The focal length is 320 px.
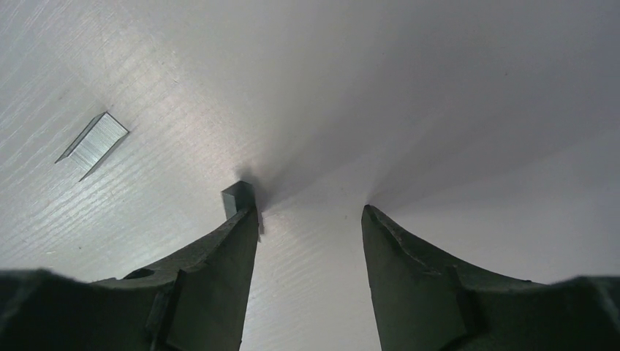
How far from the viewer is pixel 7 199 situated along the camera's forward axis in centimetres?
15.9

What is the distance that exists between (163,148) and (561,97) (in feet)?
0.539

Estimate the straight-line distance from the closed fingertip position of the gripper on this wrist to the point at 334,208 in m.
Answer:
0.012

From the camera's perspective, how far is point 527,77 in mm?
116

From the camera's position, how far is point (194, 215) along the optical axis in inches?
6.19

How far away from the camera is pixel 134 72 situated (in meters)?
0.124

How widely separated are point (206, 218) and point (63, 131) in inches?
2.89

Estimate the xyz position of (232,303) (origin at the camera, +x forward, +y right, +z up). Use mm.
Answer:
(98, -25, -40)

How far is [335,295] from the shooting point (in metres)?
0.179

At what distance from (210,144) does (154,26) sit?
4.9cm

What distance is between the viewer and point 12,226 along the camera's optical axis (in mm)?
168

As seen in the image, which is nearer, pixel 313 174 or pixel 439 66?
pixel 439 66

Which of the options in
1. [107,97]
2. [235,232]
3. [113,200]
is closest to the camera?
[235,232]

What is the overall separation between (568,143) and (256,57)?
0.131 metres

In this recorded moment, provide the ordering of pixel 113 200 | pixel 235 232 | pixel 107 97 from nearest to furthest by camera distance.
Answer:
pixel 235 232
pixel 107 97
pixel 113 200

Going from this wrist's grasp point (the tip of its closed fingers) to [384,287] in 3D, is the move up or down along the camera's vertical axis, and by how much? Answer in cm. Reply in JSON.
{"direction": "down", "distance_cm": 2.0}

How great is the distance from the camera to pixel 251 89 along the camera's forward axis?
12.5cm

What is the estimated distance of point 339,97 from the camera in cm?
12.4

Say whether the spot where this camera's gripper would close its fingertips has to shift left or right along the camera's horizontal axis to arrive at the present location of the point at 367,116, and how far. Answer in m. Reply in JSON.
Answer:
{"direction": "right", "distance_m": 0.024}

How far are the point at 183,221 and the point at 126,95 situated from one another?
65 millimetres

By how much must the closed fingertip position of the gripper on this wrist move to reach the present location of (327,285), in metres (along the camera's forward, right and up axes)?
(0.026, 0.010, -0.044)

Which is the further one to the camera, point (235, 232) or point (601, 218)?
point (601, 218)

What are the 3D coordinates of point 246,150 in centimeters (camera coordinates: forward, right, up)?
(13.8, -2.9, 1.1)

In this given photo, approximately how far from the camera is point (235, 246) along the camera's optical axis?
10.4 cm

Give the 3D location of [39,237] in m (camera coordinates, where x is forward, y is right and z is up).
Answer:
(0.171, -0.150, -0.034)

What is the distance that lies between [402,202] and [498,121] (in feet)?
0.171
